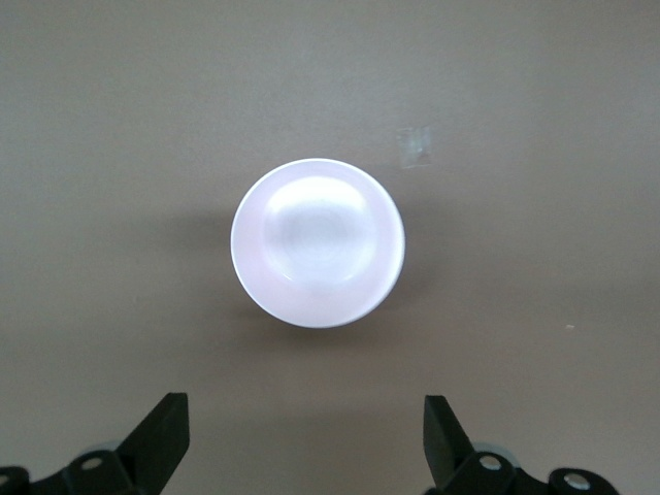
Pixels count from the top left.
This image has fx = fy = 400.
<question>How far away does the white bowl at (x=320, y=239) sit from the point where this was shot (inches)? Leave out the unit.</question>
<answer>12.8</answer>
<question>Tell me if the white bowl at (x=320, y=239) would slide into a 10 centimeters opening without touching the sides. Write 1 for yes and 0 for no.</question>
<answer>0</answer>
